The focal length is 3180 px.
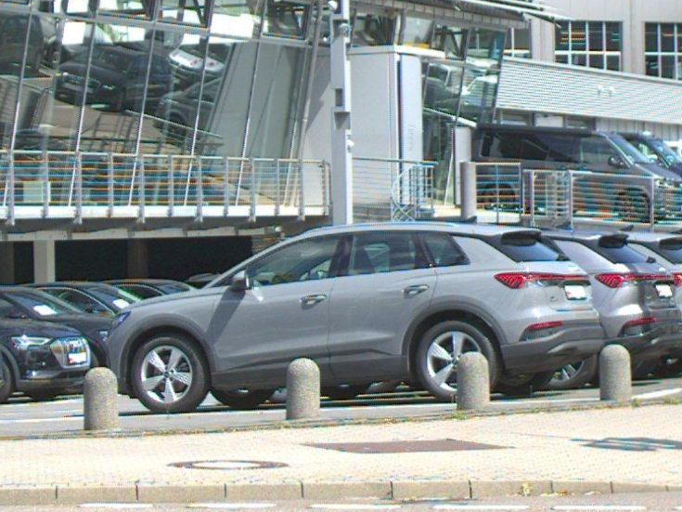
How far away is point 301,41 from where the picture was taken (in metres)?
65.1

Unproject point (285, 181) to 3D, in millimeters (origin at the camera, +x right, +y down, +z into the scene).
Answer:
(-1049, -1384, 59454)

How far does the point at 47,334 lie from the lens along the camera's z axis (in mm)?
41634

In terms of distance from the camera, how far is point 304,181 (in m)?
60.5

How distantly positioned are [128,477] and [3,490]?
0.90m

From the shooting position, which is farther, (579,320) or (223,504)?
(579,320)

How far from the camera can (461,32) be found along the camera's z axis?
71.3 m

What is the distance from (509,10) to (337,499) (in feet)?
181

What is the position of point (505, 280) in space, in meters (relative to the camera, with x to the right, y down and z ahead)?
(1.43, 0.21, 27.70)

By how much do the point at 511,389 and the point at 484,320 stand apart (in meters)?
2.83

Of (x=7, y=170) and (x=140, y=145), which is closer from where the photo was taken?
(x=7, y=170)

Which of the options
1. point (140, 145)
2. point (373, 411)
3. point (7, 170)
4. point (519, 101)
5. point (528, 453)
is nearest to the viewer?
point (528, 453)

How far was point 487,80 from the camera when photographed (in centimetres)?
7366

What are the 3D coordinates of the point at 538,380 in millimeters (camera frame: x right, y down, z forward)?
(1807, 1134, 29222)

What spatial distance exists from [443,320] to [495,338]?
1.57ft

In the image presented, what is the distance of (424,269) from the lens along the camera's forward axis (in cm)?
2812

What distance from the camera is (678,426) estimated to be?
2411 cm

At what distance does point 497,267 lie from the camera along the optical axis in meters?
27.9

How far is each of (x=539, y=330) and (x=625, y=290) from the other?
9.10 feet

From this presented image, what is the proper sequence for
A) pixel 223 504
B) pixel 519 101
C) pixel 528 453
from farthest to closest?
pixel 519 101 → pixel 528 453 → pixel 223 504

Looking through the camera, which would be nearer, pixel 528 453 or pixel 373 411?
pixel 528 453

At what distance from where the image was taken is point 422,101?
64269 mm

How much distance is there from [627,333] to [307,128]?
37.1m
